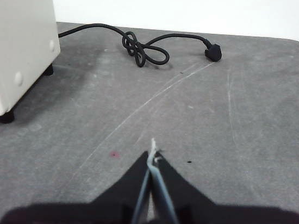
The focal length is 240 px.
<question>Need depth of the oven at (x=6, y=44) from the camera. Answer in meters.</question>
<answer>The camera is 0.283 m from the oven at (x=6, y=44).</answer>
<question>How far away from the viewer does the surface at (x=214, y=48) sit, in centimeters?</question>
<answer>Depth: 53.6 cm.</answer>
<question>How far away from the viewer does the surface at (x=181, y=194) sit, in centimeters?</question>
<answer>The camera is 8.4 cm from the surface at (x=181, y=194).</answer>
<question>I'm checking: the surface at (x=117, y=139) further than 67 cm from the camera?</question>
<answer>no</answer>
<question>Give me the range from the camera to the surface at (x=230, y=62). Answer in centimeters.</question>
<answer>Looks like 55.1 cm.</answer>
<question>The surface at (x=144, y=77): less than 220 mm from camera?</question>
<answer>no</answer>
